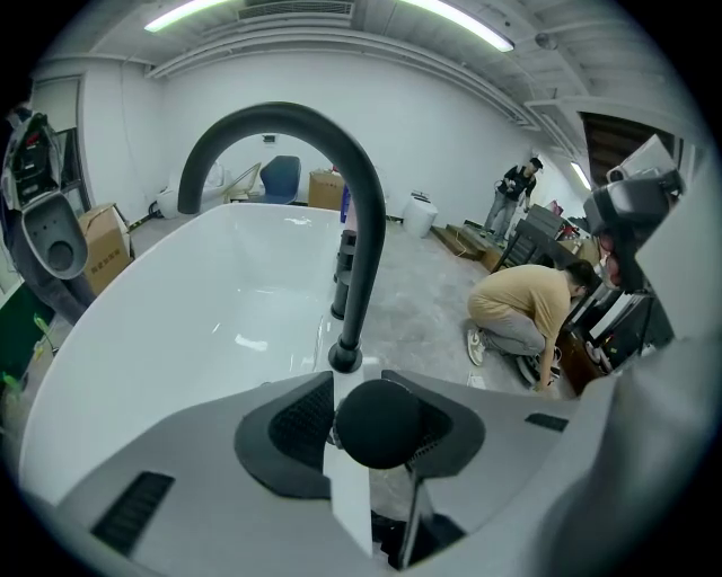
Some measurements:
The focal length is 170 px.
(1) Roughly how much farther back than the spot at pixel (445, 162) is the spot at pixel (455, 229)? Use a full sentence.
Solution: The depth gap between the spot at pixel (445, 162) and the farther spot at pixel (455, 229) is 0.5 meters.
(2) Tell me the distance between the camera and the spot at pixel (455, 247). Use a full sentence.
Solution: The scene depth at the spot at pixel (455, 247) is 2.3 meters.
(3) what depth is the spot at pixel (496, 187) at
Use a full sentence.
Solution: The camera is separated from the spot at pixel (496, 187) by 2.4 meters.
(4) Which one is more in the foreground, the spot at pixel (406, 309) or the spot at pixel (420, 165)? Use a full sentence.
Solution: Between the spot at pixel (420, 165) and the spot at pixel (406, 309), the nearer to the camera turns out to be the spot at pixel (406, 309).
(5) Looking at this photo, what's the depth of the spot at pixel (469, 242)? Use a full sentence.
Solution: The spot at pixel (469, 242) lies at roughly 2.3 meters from the camera.
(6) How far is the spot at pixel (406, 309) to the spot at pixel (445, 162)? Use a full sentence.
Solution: The 3D distance between the spot at pixel (406, 309) and the spot at pixel (445, 162) comes to 2.6 meters.
